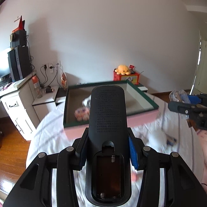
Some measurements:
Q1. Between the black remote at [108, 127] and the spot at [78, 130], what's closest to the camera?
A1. the black remote at [108, 127]

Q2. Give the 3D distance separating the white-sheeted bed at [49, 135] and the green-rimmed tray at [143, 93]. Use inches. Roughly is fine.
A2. 14 in

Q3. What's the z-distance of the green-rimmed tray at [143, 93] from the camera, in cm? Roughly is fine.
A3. 35 cm

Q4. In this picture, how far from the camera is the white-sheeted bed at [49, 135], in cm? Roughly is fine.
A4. 25 cm

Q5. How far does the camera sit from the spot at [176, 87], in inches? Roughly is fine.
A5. 78 in

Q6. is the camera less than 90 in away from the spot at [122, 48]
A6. yes

